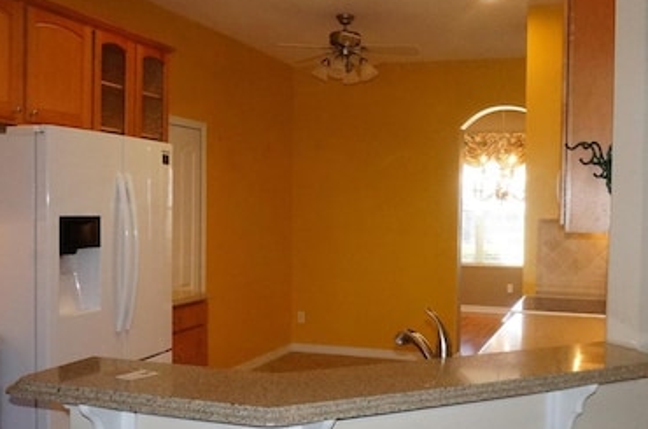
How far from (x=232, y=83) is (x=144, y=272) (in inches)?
101

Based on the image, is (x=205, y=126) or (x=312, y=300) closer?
(x=205, y=126)

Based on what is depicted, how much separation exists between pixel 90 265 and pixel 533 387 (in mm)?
2284

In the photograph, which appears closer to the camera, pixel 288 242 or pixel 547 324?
pixel 547 324

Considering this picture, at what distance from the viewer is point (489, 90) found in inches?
244

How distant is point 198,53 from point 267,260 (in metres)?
1.90

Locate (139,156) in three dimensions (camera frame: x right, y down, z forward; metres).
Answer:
(-0.88, -0.28, 3.59)

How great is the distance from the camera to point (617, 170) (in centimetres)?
196

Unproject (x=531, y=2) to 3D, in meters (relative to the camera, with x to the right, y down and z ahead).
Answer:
(1.29, -1.31, 4.45)

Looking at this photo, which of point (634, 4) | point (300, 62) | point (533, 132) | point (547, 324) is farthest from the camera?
point (300, 62)

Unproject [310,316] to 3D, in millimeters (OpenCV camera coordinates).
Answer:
(-116, 953, 6806)

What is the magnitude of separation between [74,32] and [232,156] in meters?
2.19

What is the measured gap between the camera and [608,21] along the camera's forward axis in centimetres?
290

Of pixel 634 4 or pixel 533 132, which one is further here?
pixel 533 132

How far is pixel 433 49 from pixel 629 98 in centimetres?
416

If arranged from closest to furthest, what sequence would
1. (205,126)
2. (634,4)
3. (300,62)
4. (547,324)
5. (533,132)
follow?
(634,4) < (547,324) < (533,132) < (205,126) < (300,62)

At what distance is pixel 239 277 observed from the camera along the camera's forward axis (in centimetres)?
591

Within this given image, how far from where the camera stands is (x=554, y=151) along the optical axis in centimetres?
425

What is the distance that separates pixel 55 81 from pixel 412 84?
11.6 feet

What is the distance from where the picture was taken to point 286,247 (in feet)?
22.1

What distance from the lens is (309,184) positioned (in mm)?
6815

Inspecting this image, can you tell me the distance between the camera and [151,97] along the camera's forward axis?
14.2ft

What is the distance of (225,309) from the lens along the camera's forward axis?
18.8 ft
